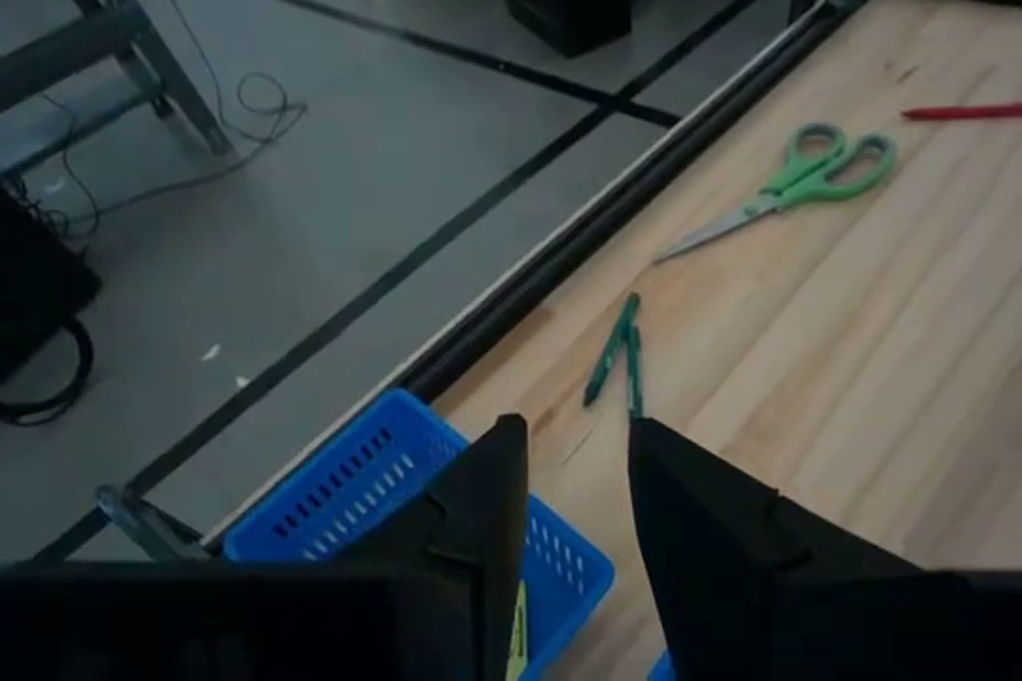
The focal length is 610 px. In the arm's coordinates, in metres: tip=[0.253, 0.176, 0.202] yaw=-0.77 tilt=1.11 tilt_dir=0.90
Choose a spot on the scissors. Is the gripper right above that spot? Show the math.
Scissors: at (801, 182)
Going straight down, the gripper lands: below the picture
Gap right in the picture ≈ 0.146 m
Gap up in the picture ≈ 0.317 m
Picture right, in the arm's axes = (cos(yaw), sin(yaw)) = (cos(-0.77), sin(-0.77)) = (0.718, -0.696)
Picture up, in the arm's axes = (-sin(yaw), cos(yaw)) = (0.696, 0.718)
Move = gap right × picture right + gap up × picture up = 0.146 × (0.718, -0.696) + 0.317 × (0.696, 0.718) = (0.325, 0.126) m
New position = tip + move = (0.253, 0.176) + (0.325, 0.126) = (0.578, 0.302) m
Distance to move = √(0.325² + 0.126²) = 0.349 m
Lined up (within 0.02 m)? 0.349 ≥ 0.02, so no
